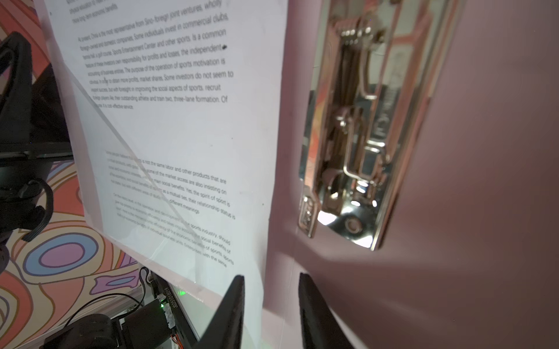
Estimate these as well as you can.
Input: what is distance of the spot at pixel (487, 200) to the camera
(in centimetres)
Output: About 4.7 cm
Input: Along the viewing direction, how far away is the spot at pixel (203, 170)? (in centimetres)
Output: About 11.3 cm
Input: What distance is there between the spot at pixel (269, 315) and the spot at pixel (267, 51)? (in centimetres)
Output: About 13.1 cm
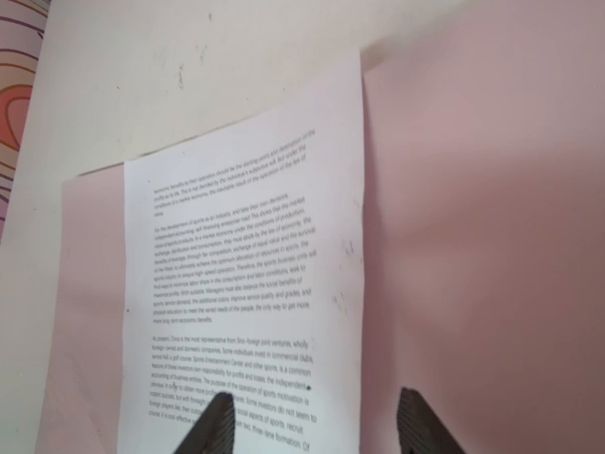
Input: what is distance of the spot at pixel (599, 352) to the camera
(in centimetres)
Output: About 11.5 cm
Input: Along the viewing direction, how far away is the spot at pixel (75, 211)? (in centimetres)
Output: About 33.2 cm
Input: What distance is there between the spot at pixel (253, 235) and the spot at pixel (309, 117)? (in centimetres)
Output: About 7.2 cm
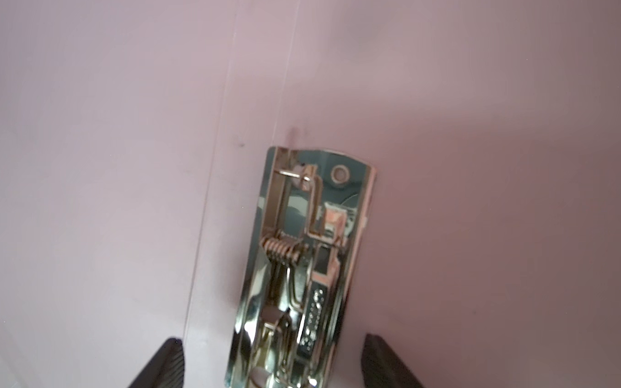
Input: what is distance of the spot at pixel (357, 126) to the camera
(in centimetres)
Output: About 9.6 cm
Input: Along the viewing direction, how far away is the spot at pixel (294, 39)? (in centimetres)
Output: About 9.6 cm
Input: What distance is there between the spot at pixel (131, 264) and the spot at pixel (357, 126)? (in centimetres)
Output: About 10.2 cm
